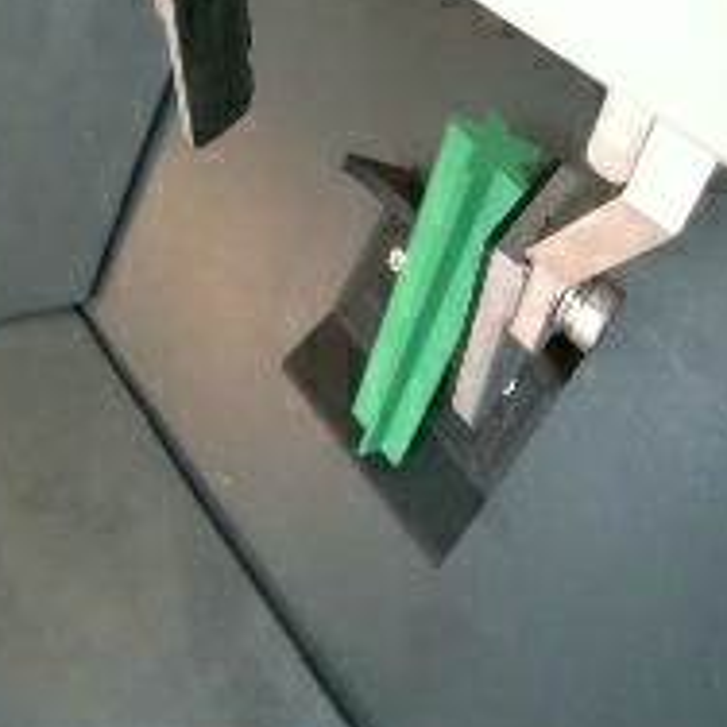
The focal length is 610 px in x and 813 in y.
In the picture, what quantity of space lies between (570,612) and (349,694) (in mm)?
148

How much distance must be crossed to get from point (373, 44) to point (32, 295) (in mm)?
299

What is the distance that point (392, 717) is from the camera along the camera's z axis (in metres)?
0.381

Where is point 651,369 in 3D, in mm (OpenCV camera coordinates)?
(136, 2, 299)

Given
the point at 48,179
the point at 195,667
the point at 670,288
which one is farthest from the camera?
the point at 48,179

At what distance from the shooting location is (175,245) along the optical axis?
0.419m

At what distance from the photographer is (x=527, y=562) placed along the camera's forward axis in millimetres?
334

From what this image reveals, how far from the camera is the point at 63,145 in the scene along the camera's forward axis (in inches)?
15.83

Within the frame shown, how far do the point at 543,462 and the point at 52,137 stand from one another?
35.5cm

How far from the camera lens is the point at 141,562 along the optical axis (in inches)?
15.92

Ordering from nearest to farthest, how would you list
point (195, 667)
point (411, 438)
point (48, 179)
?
point (411, 438) < point (195, 667) < point (48, 179)

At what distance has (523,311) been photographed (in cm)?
11.8

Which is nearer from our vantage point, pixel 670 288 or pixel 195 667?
pixel 670 288

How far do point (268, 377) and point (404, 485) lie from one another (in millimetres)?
116

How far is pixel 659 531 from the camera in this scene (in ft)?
1.002

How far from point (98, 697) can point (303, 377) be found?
0.209m

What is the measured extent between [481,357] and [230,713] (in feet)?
1.050

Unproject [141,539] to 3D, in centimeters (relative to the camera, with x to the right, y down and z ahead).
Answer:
(-15.5, 9.2, 40.9)

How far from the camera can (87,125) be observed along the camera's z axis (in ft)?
1.311

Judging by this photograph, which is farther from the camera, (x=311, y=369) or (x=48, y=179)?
(x=48, y=179)

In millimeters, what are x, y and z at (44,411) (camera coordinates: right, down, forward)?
(-241, 28, 434)

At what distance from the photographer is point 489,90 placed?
0.317 m

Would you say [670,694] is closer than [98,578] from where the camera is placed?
Yes
